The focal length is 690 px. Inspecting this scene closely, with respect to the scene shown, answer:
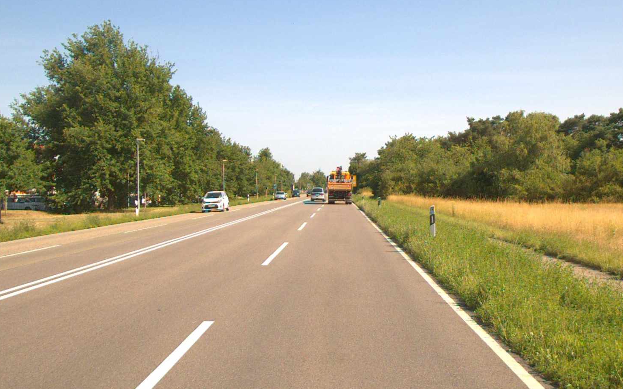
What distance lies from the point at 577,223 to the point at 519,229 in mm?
4019

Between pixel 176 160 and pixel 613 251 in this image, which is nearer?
pixel 613 251

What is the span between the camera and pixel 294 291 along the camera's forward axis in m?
10.6

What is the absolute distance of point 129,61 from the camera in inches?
2448

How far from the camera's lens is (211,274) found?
12633 mm

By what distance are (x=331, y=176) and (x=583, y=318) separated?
6318 centimetres

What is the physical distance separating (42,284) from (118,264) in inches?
119

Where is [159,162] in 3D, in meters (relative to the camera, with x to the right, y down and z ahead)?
(-15.92, -3.17, 73.63)

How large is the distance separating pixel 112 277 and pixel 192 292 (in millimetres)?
2311

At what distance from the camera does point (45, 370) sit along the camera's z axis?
19.8 feet

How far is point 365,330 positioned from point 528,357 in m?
1.97

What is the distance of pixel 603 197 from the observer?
215ft

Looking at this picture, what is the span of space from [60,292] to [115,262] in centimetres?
437

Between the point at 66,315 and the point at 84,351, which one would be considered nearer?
the point at 84,351

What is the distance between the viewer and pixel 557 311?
7381mm

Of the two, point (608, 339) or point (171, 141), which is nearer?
point (608, 339)

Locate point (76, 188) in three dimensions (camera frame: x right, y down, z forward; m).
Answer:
(-20.06, -0.51, 60.41)

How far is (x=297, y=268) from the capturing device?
13.7 metres

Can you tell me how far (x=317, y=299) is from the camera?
992cm

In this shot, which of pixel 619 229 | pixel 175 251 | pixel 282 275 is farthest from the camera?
pixel 619 229

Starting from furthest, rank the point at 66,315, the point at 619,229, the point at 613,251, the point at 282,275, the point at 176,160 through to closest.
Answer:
the point at 176,160 → the point at 619,229 → the point at 613,251 → the point at 282,275 → the point at 66,315

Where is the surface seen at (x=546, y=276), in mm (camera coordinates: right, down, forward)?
(3554, 1191, 10230)

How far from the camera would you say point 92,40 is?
6076 cm
